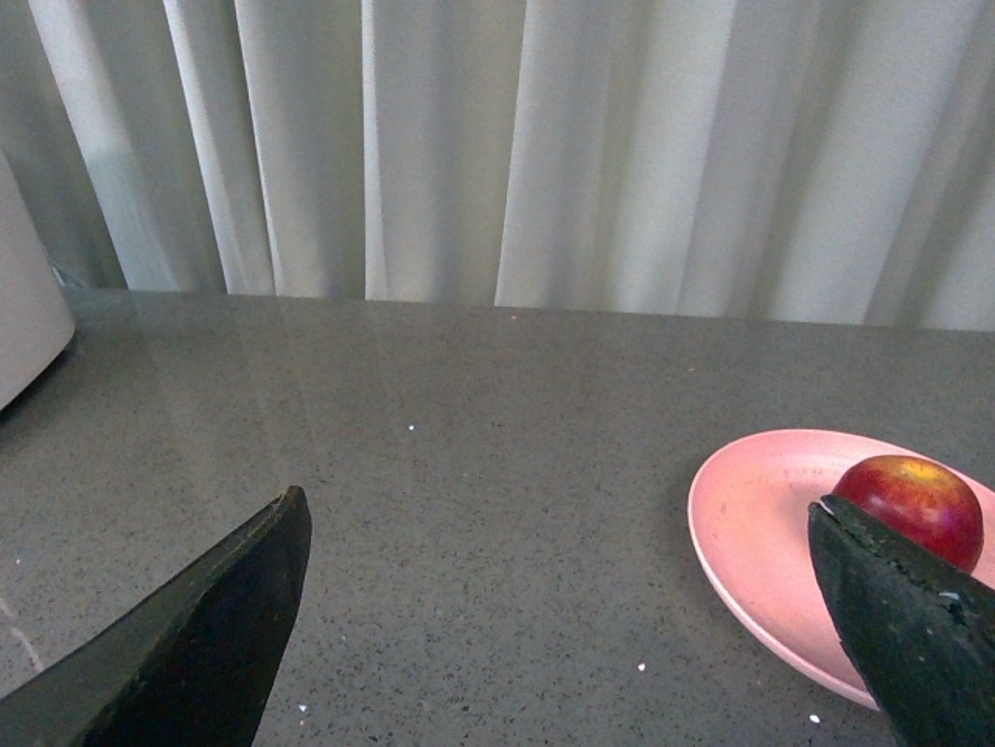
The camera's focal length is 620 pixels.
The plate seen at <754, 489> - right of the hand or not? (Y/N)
Y.
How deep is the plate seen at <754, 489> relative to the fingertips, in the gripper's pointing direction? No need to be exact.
The plate seen at <754, 489>: 28 cm.
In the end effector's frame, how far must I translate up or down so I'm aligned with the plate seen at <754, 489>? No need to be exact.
It's 23 cm down in the gripper's frame.
